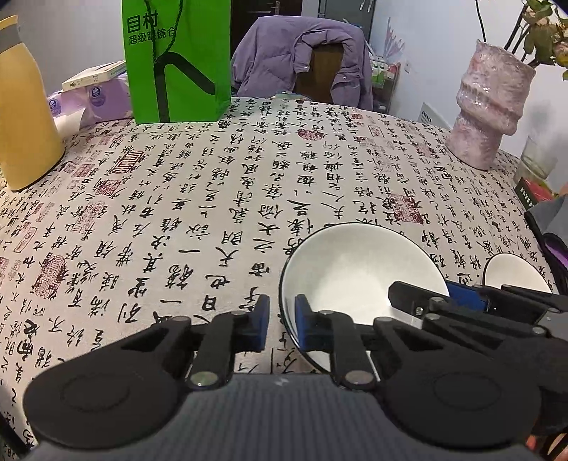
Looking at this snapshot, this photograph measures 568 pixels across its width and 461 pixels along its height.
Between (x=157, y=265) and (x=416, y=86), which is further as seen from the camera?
(x=416, y=86)

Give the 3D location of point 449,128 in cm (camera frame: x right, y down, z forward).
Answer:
(76.2, -48.9, 96.6)

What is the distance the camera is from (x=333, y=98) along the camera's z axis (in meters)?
0.962

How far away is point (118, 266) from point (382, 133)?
18.41 inches

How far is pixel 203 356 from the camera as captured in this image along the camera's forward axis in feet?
0.222

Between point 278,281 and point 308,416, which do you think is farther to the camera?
point 278,281

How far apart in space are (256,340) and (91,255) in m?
0.236

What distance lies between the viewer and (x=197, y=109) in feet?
1.356

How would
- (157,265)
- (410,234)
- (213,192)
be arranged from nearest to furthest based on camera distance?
1. (157,265)
2. (410,234)
3. (213,192)

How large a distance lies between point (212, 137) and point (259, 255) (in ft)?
0.784

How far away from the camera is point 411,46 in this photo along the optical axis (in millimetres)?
1291

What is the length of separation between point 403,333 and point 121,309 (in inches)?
8.56

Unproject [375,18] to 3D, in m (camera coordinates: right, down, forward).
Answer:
(0.954, -2.233, 1.910)

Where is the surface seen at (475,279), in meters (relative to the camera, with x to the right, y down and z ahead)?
(0.215, 0.049, 0.237)

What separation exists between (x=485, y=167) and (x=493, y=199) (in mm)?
106

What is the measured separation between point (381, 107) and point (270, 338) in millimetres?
2064

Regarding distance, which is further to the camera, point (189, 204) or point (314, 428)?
point (189, 204)

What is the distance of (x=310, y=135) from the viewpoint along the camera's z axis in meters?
0.410

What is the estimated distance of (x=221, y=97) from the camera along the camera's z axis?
1.401ft

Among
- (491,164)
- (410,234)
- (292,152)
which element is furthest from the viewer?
(491,164)

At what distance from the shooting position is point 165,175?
32.2 cm

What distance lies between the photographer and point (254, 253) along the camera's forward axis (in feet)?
0.810

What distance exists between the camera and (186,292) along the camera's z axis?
21.4 centimetres
